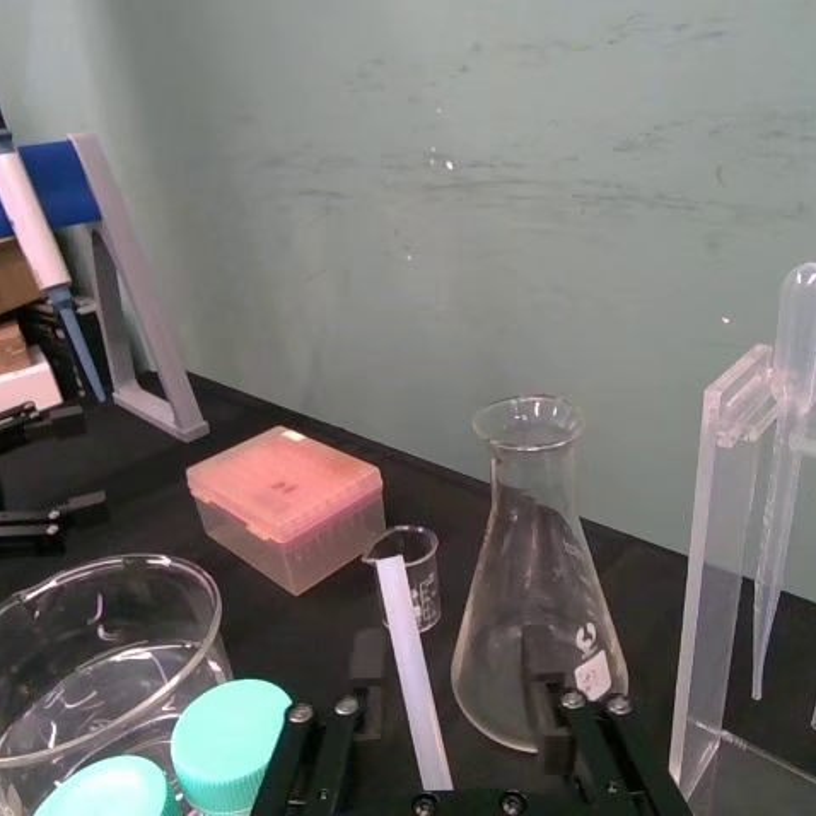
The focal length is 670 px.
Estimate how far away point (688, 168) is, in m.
0.577
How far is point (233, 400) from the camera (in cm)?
72.2
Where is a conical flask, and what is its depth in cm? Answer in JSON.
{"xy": [535, 577], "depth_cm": 28.4}
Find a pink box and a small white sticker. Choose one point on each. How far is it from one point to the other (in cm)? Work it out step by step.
Pink box: pixel (292, 504), depth: about 41.8 cm
Small white sticker: pixel (591, 675), depth: about 29.1 cm
Offset in the image plane: about 16.3 cm
Depth offset = 41.8 - 29.1 = 12.7 cm
Distance = sqrt(offset in the image plane^2 + depth offset^2) = sqrt(16.3^2 + 12.7^2) = 20.7 cm
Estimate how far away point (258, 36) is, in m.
0.903
